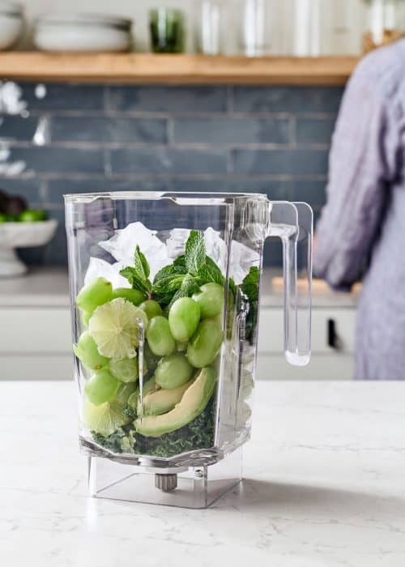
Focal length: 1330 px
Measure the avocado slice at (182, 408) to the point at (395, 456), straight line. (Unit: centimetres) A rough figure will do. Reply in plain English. approx 26 cm
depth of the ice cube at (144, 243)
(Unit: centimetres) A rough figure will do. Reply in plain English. Somewhere near 102 cm.
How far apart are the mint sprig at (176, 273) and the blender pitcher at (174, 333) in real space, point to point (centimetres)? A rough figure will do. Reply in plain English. Around 5 cm, point to point.
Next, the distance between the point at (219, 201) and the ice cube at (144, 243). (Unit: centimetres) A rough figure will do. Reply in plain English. 7 cm
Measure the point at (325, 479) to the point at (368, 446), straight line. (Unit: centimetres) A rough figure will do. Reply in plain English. roughly 11 cm
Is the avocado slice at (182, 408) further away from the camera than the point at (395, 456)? No
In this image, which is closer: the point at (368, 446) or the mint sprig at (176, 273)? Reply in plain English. The mint sprig at (176, 273) is closest.
